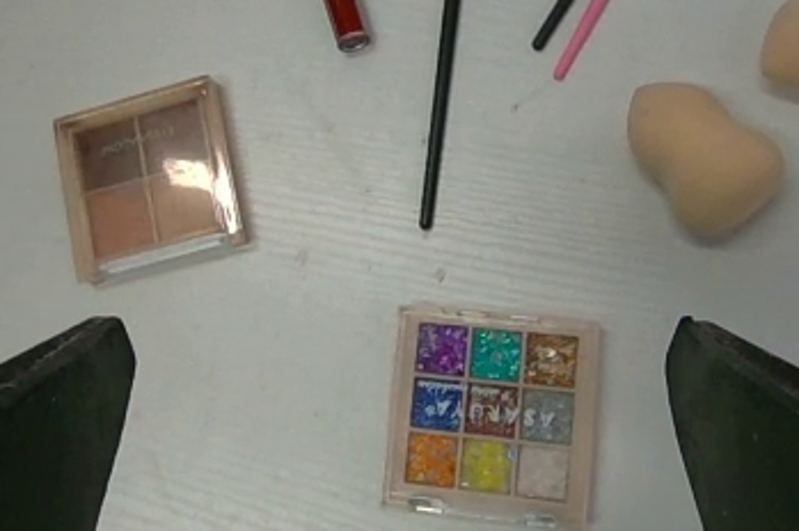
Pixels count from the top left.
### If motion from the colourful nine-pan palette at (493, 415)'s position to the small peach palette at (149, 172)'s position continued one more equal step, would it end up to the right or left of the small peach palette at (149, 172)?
left

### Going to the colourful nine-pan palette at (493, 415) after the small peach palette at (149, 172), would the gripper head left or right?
right

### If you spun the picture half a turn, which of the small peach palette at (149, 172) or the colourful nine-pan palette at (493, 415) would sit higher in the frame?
the colourful nine-pan palette

